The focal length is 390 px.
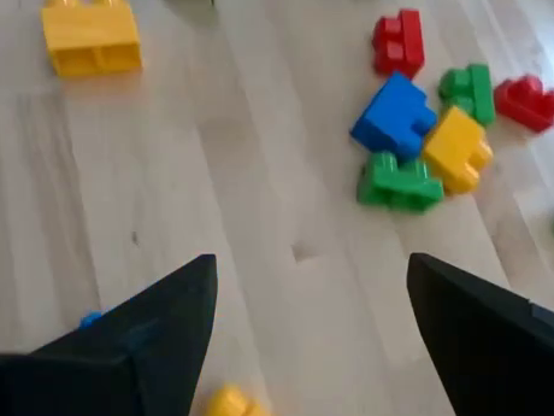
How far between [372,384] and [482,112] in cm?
26.0

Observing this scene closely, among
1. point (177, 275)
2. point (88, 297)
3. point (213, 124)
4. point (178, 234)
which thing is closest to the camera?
point (177, 275)

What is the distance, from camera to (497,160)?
1.272 feet

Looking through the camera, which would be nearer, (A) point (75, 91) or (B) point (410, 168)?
(A) point (75, 91)

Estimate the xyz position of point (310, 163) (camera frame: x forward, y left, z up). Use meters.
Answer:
(0.334, -0.028, 0.038)

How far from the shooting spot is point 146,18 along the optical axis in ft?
1.11

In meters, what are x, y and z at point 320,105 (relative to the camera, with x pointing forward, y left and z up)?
(0.354, -0.040, 0.093)

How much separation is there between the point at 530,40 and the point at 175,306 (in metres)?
0.54

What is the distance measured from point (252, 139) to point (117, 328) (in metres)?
0.27

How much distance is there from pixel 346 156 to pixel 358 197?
4.0 centimetres

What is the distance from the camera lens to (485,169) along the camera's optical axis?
380mm

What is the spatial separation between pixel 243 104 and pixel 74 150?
137 millimetres

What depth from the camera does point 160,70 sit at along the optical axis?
326 mm

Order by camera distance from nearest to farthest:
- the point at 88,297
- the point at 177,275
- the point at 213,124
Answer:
the point at 177,275, the point at 88,297, the point at 213,124

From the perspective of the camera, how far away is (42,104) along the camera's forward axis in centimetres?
29.3

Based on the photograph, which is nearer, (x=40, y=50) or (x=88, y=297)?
(x=88, y=297)

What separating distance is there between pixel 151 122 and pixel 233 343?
0.18m

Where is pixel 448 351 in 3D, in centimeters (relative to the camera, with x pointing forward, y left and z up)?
(9.1, -4.0, -3.4)

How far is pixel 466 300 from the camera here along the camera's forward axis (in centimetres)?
8.2

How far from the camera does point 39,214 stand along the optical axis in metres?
0.27

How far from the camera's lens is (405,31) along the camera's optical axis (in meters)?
0.37

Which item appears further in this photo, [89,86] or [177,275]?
[89,86]

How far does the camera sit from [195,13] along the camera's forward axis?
1.153ft
